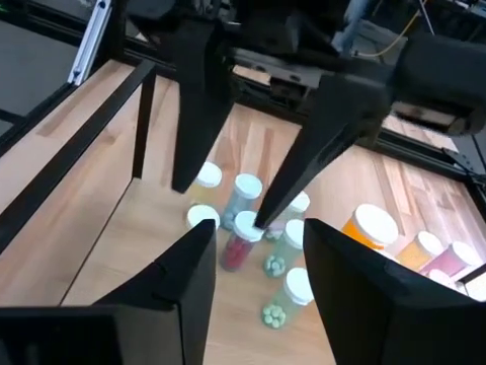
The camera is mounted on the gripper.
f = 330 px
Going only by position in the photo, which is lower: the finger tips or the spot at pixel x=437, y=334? the spot at pixel x=437, y=334
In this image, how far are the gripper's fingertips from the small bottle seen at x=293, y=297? approximately 150 mm
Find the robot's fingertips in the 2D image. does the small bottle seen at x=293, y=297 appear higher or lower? lower
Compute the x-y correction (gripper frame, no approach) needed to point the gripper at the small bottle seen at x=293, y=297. 32 mm to the right, then 108 mm down
